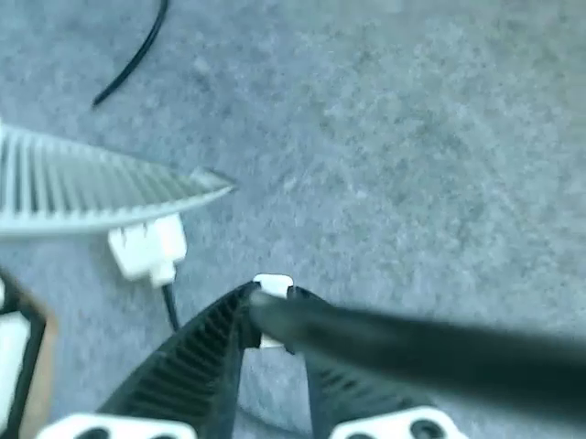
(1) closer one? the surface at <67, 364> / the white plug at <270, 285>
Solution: white plug at <270, 285>
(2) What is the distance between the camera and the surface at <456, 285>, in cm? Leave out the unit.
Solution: 21.2
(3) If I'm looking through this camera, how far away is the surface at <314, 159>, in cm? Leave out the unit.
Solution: 21.4
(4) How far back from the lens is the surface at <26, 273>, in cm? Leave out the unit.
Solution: 20.9
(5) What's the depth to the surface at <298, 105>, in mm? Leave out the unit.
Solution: 216
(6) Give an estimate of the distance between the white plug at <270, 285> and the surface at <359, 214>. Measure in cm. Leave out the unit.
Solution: 9.7
